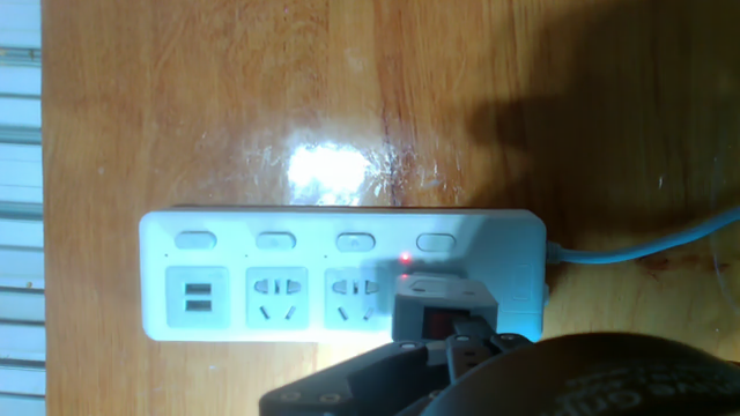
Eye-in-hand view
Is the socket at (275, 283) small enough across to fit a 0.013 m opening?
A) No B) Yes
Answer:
A) No
